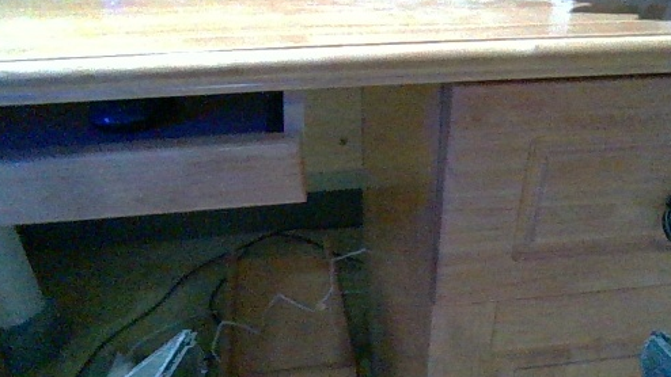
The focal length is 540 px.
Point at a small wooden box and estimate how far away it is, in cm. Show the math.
Pixel: (284, 327)
Opposite edges: (218, 328), (343, 310)
Span in pixels = sqrt((343 - 218)^2 + (328 - 310)^2) = 126 px
Real span: about 24.8 cm
Depth = focal length * real span / span in pixels = 540 * 24.8 / 126 = 106.3 cm
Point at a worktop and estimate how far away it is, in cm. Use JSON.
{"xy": [265, 29], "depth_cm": 38.4}
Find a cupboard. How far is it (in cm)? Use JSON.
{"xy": [590, 349], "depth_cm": 52.0}
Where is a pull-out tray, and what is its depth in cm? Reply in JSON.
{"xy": [116, 178], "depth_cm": 34.7}
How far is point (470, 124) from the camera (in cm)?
37.2
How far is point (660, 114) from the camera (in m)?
0.387
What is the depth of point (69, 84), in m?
0.320
